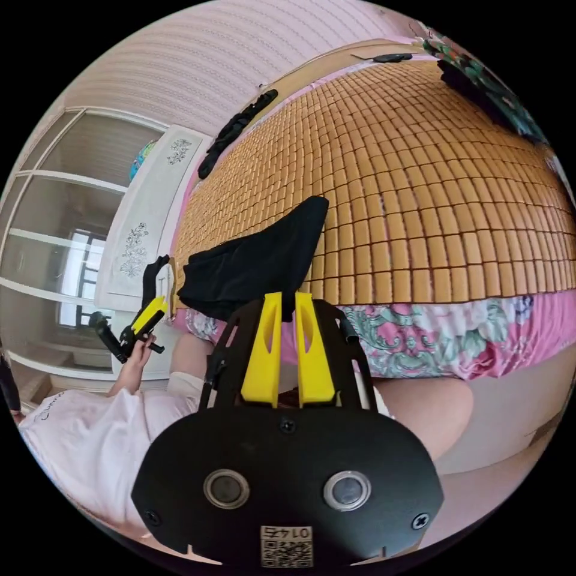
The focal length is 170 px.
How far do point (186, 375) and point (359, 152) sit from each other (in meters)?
0.624

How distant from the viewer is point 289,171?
0.999 feet

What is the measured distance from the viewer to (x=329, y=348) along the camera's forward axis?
76 millimetres

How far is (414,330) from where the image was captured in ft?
0.474

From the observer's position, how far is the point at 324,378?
0.063 metres

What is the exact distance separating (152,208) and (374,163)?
1322 millimetres

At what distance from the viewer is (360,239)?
0.191 metres

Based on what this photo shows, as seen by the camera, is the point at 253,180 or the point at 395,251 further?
the point at 253,180

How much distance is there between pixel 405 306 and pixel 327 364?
138 millimetres

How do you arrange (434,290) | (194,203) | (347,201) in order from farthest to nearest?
(194,203) > (347,201) > (434,290)

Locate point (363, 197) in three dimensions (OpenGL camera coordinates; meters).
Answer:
(0.102, 0.130, -0.191)

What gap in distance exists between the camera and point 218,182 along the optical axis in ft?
1.876

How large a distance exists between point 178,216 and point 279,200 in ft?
3.589

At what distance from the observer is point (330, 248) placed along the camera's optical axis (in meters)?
0.220

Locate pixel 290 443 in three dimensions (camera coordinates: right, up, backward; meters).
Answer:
(0.001, -0.045, -0.038)

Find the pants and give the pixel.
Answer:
(252,264)

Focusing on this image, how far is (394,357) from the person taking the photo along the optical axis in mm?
158

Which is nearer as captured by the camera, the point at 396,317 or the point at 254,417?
the point at 254,417
